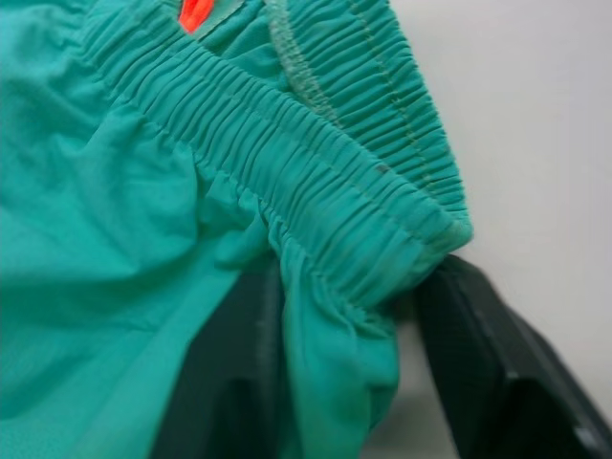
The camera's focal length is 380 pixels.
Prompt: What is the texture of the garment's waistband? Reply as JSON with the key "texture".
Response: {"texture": "gathered and ribbed"}

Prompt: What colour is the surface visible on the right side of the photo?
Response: The surface is a pale greyish white.

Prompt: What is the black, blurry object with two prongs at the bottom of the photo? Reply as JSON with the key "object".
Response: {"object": "gripper"}

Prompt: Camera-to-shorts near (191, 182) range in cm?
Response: 9 cm.

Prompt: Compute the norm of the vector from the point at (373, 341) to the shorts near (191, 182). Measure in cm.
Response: 6 cm.

